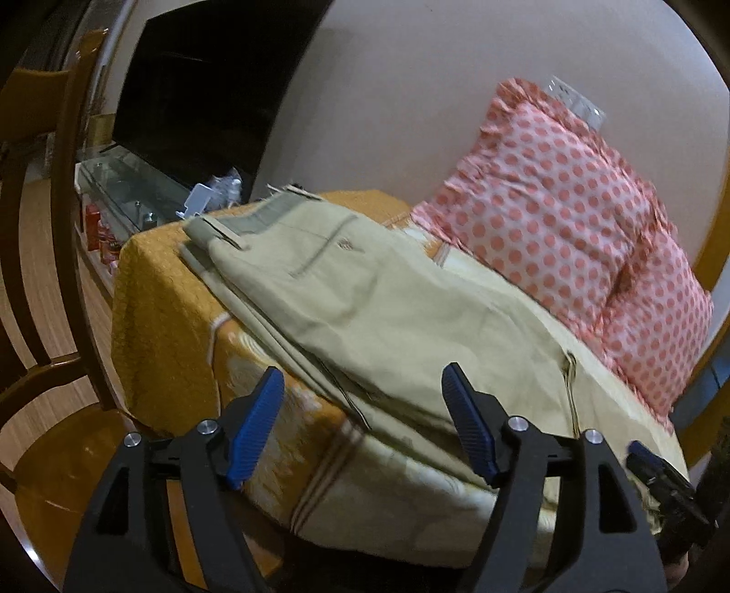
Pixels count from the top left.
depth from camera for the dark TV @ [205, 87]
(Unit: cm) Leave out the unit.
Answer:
56.4
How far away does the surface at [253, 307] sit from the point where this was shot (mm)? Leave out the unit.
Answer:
164
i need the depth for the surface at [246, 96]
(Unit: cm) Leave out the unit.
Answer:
53.8
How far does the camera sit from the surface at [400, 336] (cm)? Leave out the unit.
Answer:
19.7
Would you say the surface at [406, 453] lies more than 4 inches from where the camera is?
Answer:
Yes
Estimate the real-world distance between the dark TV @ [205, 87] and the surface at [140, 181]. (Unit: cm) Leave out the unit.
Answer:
63.4
